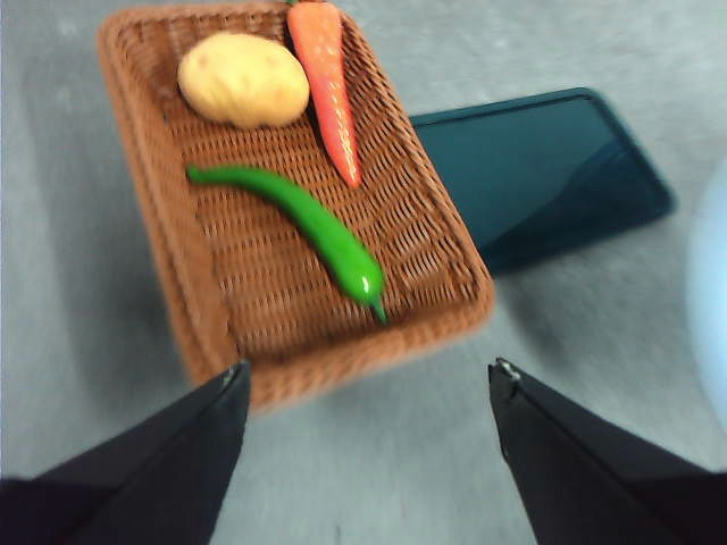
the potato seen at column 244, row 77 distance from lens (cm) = 36.1
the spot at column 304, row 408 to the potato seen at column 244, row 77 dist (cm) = 23.0
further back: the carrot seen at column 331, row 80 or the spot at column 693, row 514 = carrot seen at column 331, row 80
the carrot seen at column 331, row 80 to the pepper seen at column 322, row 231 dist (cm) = 12.4
